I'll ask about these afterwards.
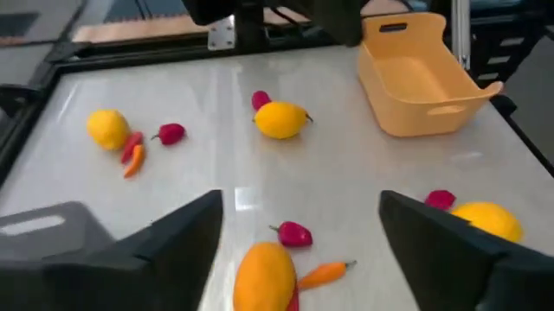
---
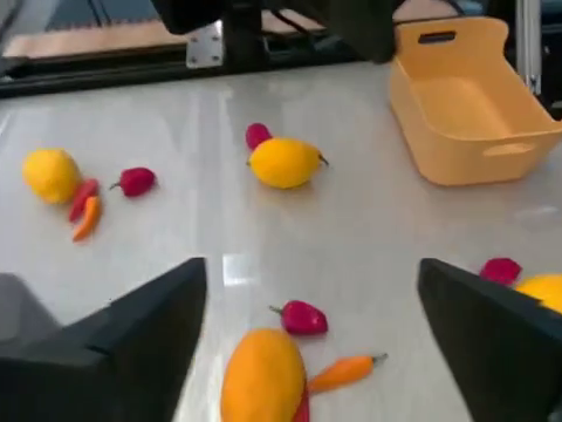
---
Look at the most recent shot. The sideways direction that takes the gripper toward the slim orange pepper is left.
